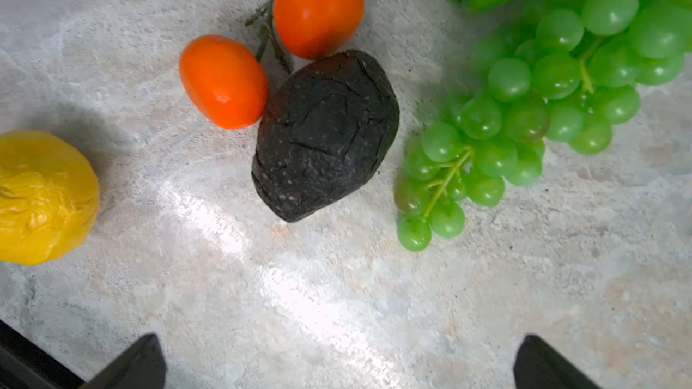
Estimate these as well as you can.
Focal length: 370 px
Operator: To narrow the gap to the avocado, which vertical direction should the gripper move in the picture?
Robot: up
Operator: As pictured, is the wrinkled yellow fruit near <16, 195> to the right or the left of the gripper fingers?
Robot: left
Operator: Toward which side of the frame must the wrinkled yellow fruit near <16, 195> be moved to get to the avocado? Say left or right.
Robot: right
Operator: On screen, relative to the avocado, is the wrinkled yellow fruit near <16, 195> up or down?
Robot: down
